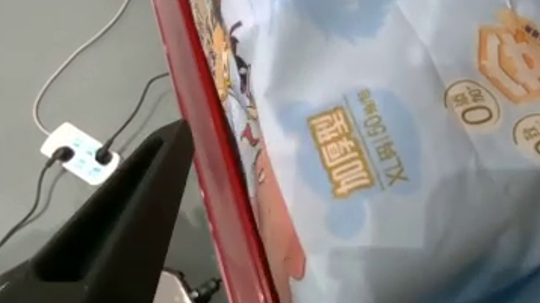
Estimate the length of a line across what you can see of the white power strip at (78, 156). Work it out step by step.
True size ≈ 9.1 cm
Endpoints: (70, 170), (91, 137)
Size in pixels = √((91 - 70)² + (170 - 137)²) = 39 px
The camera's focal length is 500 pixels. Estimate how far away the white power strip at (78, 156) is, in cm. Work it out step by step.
Distance = focal length · true size / size in pixels = 500 · 9.1 / 39 = 116.7 cm
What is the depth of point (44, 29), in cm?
129.1
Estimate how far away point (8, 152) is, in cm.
118.0
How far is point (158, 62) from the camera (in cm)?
122.9
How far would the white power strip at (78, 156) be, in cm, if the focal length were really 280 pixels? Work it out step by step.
Distance = focal length · true size / size in pixels = 280 · 9.1 / 39 = 65.3 cm
